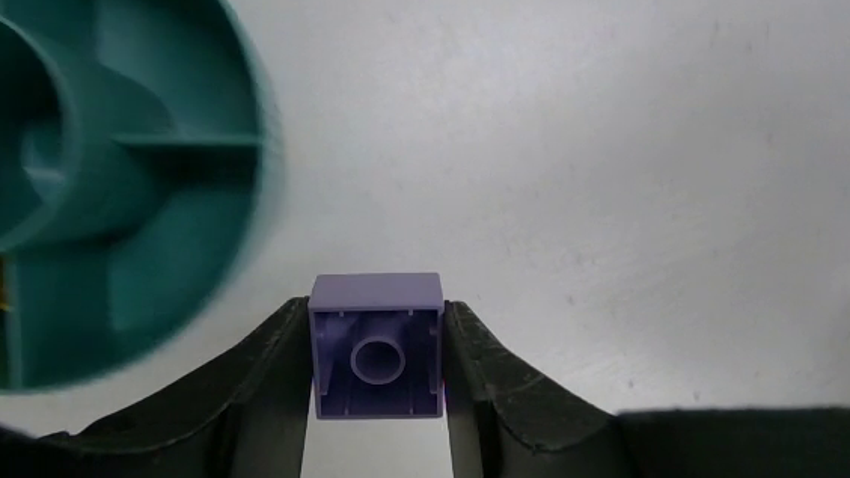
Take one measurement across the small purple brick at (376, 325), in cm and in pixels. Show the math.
True span ~ 3.6 cm
Edges: (376, 275), (378, 416)
Span in the image = sqrt((378 - 376)**2 + (416 - 275)**2) = 141 px
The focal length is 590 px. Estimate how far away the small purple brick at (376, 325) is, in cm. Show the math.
Distance = focal length * true span / span in the image = 590 * 3.6 / 141 = 15.1 cm
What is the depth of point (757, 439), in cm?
3.3
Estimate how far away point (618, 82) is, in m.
0.270
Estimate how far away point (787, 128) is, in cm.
27.9
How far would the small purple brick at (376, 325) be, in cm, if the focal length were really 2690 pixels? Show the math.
Distance = focal length * true span / span in the image = 2690 * 3.6 / 141 = 68.7 cm
